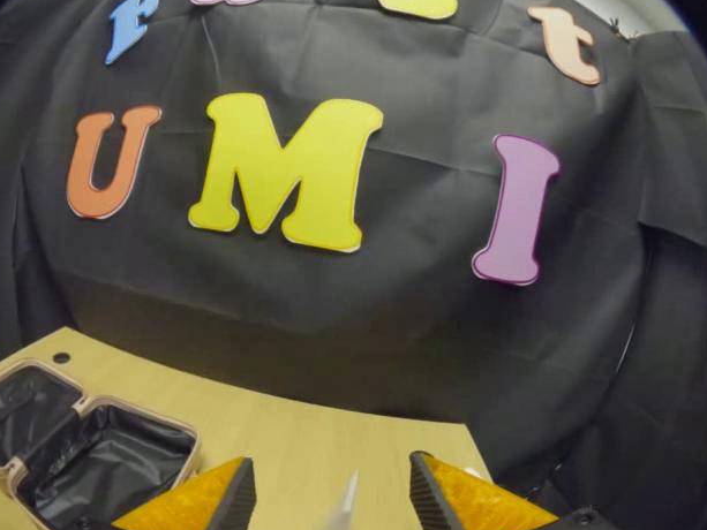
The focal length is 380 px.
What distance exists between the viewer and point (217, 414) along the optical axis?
0.64m

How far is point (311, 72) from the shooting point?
681mm

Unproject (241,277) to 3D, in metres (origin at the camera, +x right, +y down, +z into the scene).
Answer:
(-0.225, 0.023, 0.749)

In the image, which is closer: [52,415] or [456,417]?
[52,415]

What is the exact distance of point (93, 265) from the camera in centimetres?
78.8

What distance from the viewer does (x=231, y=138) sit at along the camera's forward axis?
2.345 ft

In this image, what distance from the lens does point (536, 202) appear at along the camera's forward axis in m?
0.67

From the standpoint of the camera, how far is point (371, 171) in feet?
2.28

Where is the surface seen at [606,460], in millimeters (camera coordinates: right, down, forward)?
(682, 531, 700)

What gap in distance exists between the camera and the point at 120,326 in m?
0.80

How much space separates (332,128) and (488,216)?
1.128 ft

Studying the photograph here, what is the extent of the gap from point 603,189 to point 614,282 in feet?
0.77

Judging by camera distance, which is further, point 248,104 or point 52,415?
point 248,104

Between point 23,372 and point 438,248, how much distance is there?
863 millimetres

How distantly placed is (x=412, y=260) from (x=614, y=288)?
47.9 cm

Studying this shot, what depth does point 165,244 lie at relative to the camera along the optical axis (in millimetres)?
765

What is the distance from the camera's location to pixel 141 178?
2.470ft

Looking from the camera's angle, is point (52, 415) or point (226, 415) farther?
point (226, 415)

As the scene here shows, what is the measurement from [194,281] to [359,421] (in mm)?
484

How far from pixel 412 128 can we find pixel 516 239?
0.996ft

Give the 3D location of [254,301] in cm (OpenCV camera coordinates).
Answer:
(-20.1, 8.0, 75.3)
